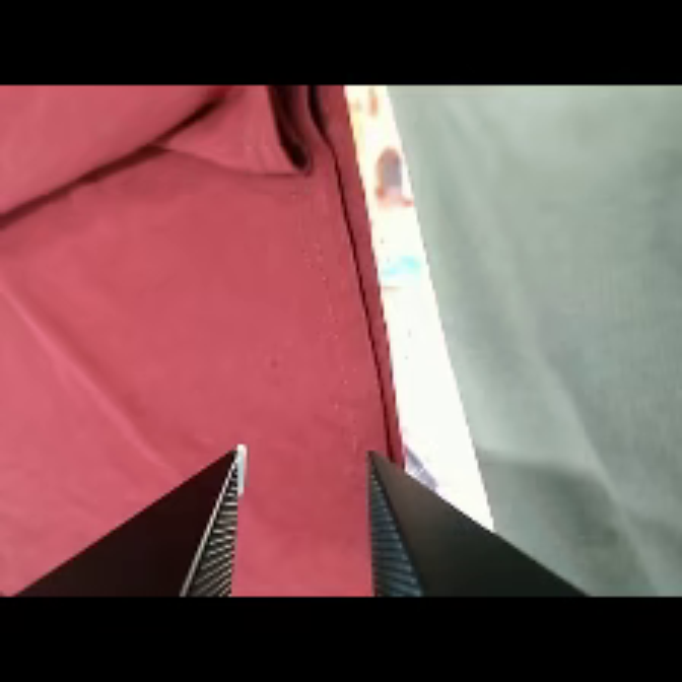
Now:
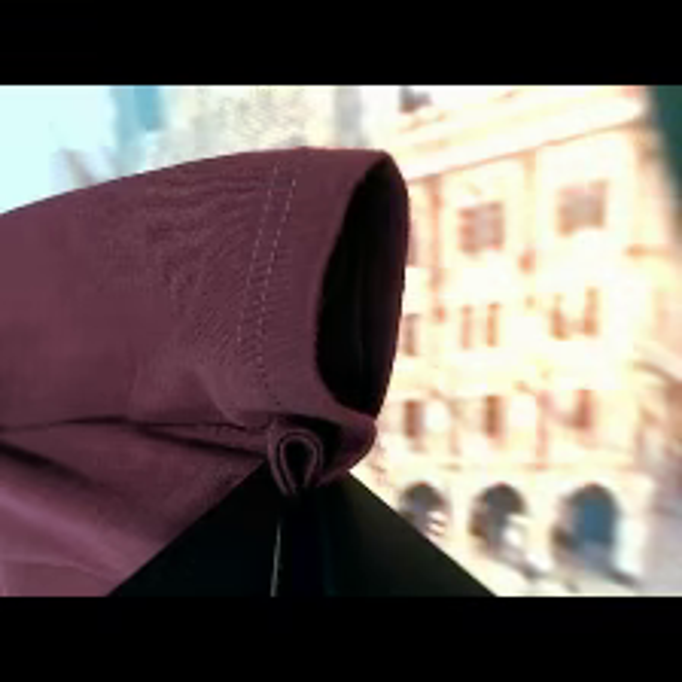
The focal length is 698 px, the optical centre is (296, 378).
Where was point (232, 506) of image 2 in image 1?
on the gripper
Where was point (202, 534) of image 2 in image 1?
on the gripper
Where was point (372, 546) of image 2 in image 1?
on the gripper
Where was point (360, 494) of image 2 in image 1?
on the gripper
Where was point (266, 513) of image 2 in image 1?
on the gripper
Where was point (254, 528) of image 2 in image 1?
on the gripper
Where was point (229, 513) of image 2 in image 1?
on the gripper
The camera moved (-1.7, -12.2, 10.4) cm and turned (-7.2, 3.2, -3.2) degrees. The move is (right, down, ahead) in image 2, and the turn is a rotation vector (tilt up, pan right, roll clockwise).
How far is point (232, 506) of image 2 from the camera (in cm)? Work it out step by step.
Same point in image 1: it moves with the camera, so can't triangulate
Estimated depth: about 12.9 cm
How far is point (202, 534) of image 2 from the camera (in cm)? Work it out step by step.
Same point in image 1: it moves with the camera, so can't triangulate
Estimated depth: about 11.8 cm
